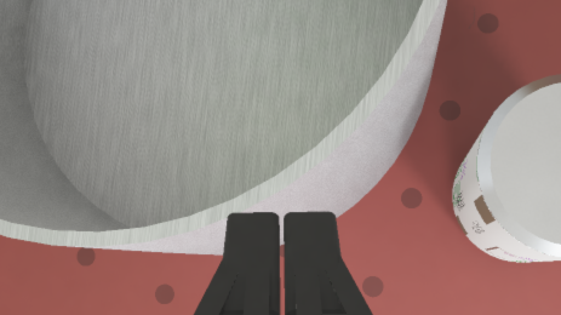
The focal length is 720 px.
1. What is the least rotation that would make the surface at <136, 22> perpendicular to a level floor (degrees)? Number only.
90
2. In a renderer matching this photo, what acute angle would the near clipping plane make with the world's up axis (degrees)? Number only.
77
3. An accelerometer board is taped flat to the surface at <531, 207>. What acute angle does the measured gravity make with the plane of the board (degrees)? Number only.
90
